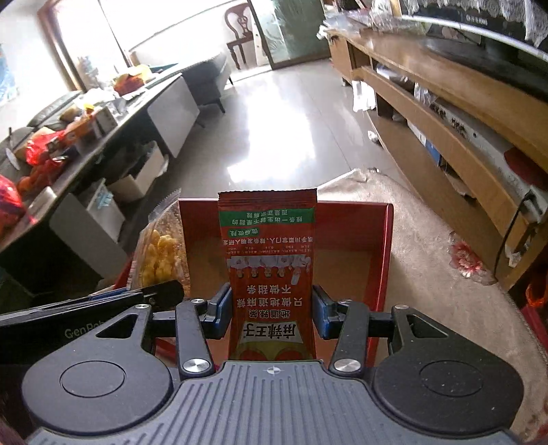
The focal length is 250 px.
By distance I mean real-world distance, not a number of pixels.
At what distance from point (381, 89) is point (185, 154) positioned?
3.486ft

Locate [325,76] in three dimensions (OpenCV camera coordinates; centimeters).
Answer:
(38.4, -115.6, 162.5)

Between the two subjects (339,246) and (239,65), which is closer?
(339,246)

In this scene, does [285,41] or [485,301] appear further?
[285,41]

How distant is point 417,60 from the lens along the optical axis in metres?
0.382

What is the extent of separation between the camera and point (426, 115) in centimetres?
37.4

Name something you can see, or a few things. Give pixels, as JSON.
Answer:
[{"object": "clear bag", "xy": [159, 257]}]

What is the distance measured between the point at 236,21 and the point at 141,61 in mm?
1448

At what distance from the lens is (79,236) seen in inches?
19.11

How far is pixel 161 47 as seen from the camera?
2.626 metres

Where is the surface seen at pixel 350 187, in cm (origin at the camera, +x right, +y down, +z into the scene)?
(10.6, -6.1, 33.7)

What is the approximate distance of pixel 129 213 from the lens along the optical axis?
78.7 cm

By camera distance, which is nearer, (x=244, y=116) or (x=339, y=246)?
(x=339, y=246)

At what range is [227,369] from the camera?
0.182 ft

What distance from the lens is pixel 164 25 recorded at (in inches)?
94.68

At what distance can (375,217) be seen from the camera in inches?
8.90

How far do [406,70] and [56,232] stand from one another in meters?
0.781

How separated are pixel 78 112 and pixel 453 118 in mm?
2283
